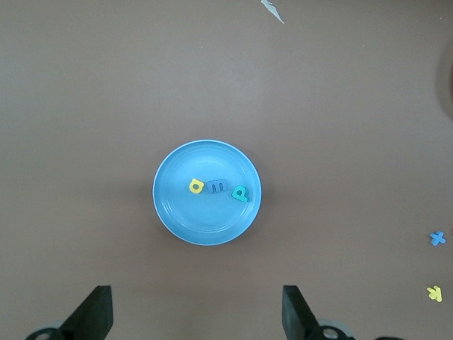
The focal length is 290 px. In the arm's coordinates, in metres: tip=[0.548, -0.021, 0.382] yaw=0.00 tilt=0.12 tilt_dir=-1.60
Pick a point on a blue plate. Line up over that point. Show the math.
Blue plate: pixel (170, 217)
Where the gripper would land: (211, 173)
Error right in the picture ≈ -0.078 m
Error up in the picture ≈ -0.080 m
Picture right, in the arm's axes = (cos(yaw), sin(yaw)) = (cos(0.00), sin(0.00)) = (1.000, 0.000)
Picture up, in the arm's axes = (-sin(yaw), cos(yaw)) = (0.000, 1.000)
Move = error right * picture right + error up * picture up = -0.078 * (1.000, 0.000) + (-0.080) * (0.000, 1.000) = (-0.078, -0.080) m
New position = tip + move = (0.548, -0.021) + (-0.078, -0.080) = (0.470, -0.101) m
Length of the move = sqrt((-0.078)^2 + (-0.080)^2) = 0.112 m
Already lined up (within 0.02 m)? 0.112 >= 0.02, so no
